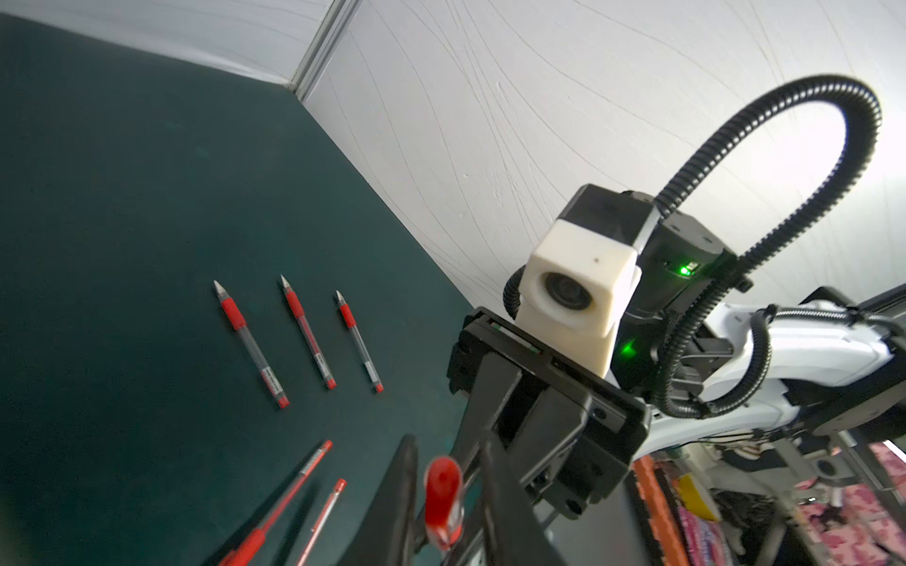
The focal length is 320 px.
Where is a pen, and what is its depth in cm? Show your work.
Location: (228, 303)
Edges: (215, 281), (285, 406)
Size in the image = √((285 - 215)² + (406 - 281)²) = 143 px
True size ≈ 13.6 cm
Distance = focal length × true size / size in the image = 320 × 13.6 / 143 = 30.4 cm
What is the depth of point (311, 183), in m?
0.533
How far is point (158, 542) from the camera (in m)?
0.198
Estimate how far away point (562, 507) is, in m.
0.159
